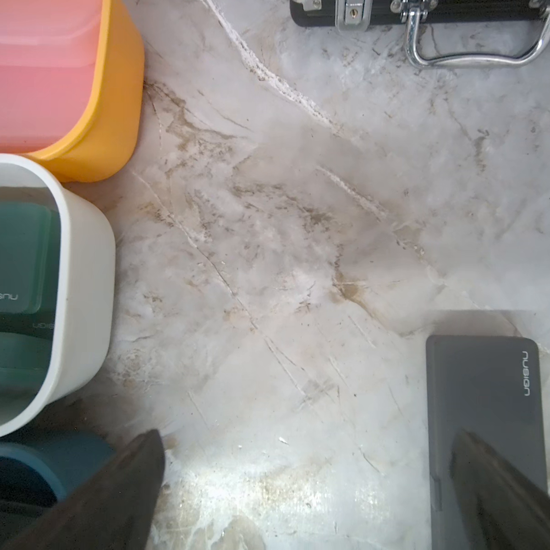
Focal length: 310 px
- Tell the distance of the fingers tips to the loose charcoal case seen at (484, 380).
- Approx. 16.5 centimetres.
